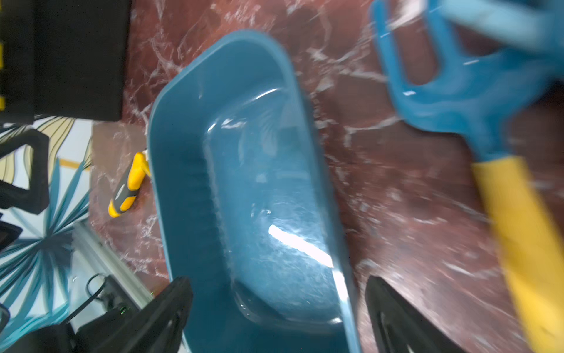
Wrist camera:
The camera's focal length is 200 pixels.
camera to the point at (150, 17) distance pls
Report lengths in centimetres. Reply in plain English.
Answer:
29.4 cm.
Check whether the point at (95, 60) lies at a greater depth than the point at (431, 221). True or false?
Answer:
true
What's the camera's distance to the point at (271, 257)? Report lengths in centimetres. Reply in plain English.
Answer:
It's about 20.5 cm away.
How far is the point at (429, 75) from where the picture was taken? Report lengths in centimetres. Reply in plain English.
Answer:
I'd estimate 13.6 cm.
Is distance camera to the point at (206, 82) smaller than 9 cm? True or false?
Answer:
false
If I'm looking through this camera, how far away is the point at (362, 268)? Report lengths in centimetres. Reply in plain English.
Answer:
It's 16.5 cm away.
